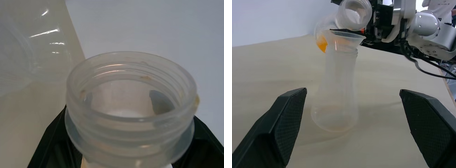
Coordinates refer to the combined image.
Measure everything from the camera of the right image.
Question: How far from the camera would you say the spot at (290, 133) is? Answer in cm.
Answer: 7 cm

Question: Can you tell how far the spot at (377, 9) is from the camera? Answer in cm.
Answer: 18 cm

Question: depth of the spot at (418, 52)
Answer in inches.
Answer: 11 in

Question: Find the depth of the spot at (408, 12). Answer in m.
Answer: 0.18 m

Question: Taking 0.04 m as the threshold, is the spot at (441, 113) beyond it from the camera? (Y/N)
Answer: Y

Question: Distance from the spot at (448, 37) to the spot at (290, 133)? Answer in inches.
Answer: 12 in

